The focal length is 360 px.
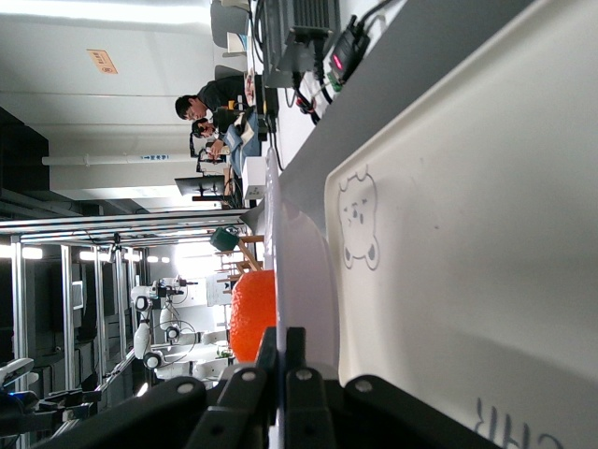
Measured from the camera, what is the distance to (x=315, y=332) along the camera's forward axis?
0.168 m

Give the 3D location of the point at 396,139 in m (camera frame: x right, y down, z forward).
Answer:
(0.073, -0.066, 0.278)

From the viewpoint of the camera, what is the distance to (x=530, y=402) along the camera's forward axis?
168 mm

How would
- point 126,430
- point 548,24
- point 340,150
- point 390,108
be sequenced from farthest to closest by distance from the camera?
point 340,150 > point 390,108 > point 548,24 > point 126,430

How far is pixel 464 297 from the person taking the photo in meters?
0.211

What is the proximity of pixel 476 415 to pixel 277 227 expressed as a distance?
15.6 cm

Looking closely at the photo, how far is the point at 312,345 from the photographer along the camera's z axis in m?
0.165

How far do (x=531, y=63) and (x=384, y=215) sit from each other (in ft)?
0.534

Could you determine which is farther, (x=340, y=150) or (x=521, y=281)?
(x=340, y=150)

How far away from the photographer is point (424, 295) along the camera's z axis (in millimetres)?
251

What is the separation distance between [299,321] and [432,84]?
0.175m

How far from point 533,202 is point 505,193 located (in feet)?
0.053

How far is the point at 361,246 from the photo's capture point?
1.178 ft

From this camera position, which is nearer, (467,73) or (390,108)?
(467,73)

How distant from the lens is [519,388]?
17.4 cm

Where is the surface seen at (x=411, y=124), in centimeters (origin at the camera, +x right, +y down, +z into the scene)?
(7.7, -7.1, 25.4)

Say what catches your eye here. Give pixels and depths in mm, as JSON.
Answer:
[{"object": "orange", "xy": [254, 312], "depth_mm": 202}, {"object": "plate", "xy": [297, 271], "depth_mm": 176}, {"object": "tray", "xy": [468, 234], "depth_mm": 205}]

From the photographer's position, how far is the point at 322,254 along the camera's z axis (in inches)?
7.50
